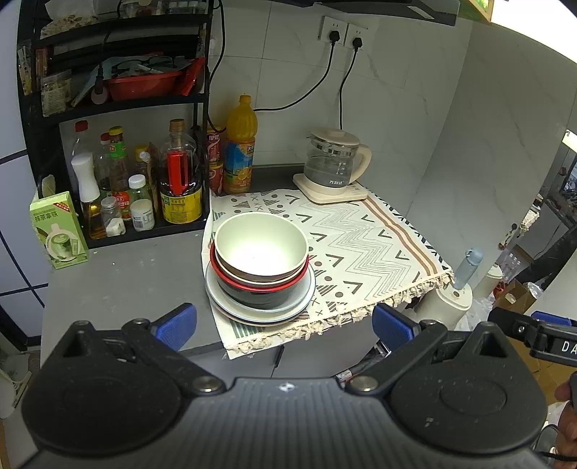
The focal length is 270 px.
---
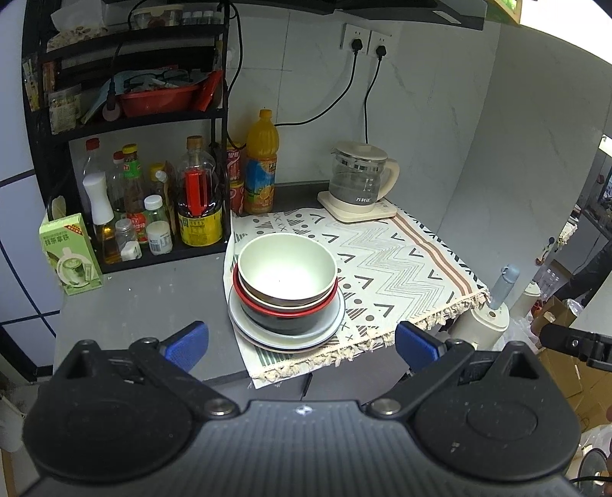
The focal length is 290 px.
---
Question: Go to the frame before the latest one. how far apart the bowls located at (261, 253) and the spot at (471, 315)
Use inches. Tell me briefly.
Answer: Somewhere around 45.7 in.

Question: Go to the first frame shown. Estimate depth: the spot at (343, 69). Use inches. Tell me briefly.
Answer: 28.0 in, roughly.

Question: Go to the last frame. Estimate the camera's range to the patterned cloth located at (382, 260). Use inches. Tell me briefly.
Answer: 26.8 in or so.

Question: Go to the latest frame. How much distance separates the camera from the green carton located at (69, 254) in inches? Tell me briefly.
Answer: 16.3 in, roughly.

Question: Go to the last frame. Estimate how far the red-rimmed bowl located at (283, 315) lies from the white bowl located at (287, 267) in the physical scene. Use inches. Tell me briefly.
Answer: Estimated: 5.0 in.

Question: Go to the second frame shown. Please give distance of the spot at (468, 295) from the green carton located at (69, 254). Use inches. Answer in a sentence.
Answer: It comes to 35.6 in.

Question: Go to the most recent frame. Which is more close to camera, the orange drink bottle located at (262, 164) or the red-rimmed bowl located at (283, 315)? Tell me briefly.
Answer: The red-rimmed bowl.

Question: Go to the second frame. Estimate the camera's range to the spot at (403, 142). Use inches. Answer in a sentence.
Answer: It's 36.9 in away.

